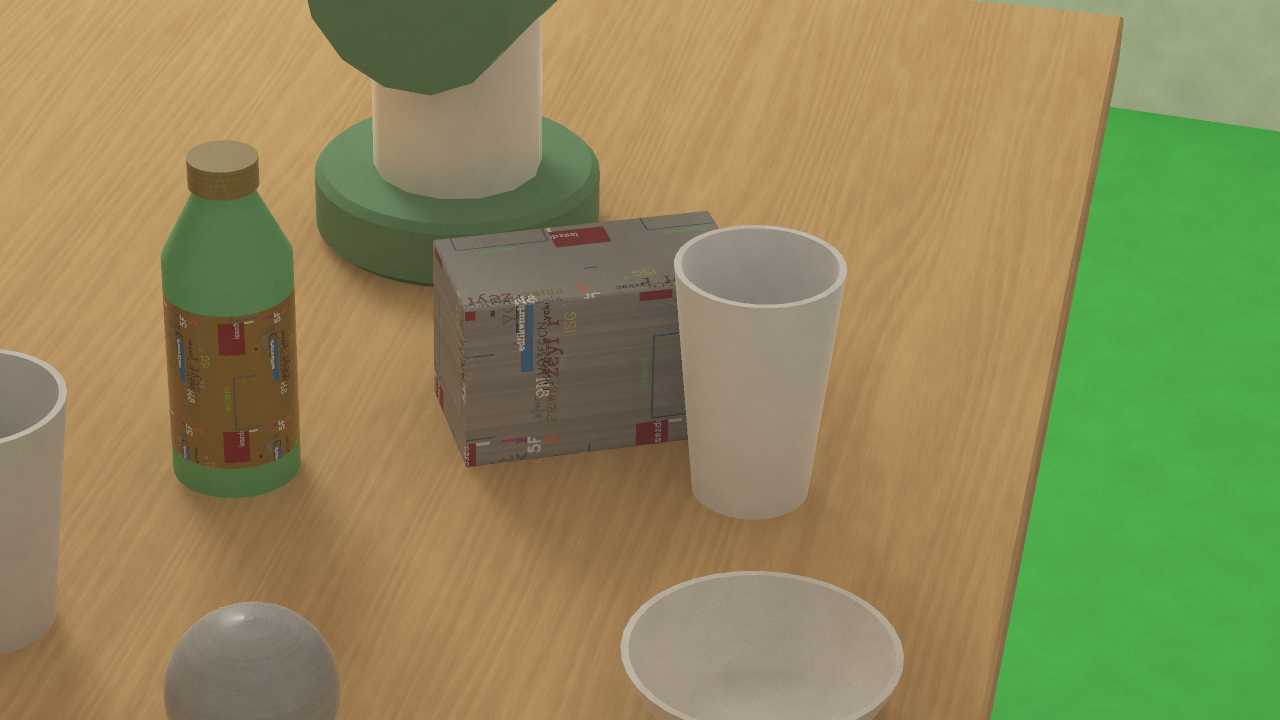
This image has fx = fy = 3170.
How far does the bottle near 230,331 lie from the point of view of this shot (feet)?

Measured from the camera, the bottle near 230,331 is 4.4 feet away.

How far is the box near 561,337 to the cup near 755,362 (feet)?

The box near 561,337 and the cup near 755,362 sit about 0.3 feet from each other.

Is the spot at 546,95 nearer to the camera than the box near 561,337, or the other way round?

For the box near 561,337 versus the spot at 546,95, closer to the camera is the box near 561,337.

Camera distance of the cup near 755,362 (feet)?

The picture puts the cup near 755,362 at a depth of 4.3 feet.

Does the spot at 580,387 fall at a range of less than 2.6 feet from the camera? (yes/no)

No.

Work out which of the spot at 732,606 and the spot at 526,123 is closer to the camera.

Between the spot at 732,606 and the spot at 526,123, the lens is nearest to the spot at 732,606.

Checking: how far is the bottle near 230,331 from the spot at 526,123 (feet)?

The actual distance between the bottle near 230,331 and the spot at 526,123 is close to 0.9 feet.

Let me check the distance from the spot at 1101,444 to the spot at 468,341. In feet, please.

The spot at 1101,444 and the spot at 468,341 sit about 6.0 feet from each other.

